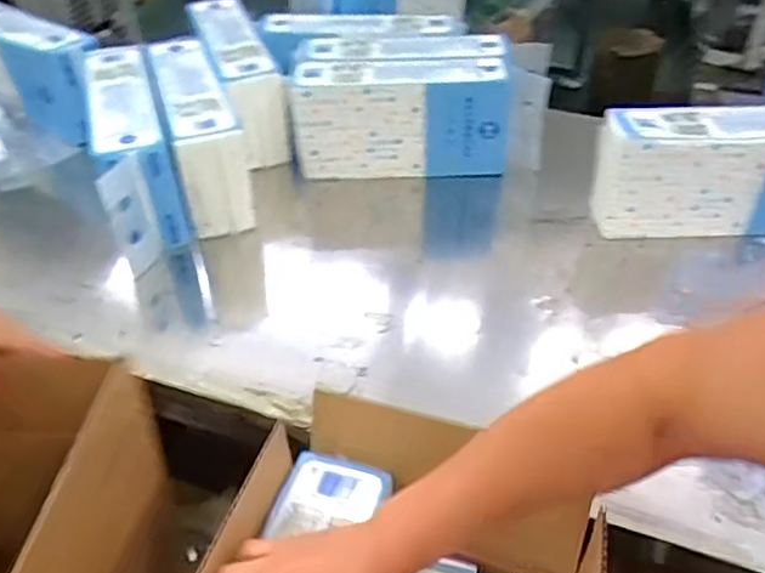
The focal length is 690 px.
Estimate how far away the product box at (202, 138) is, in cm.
97.7
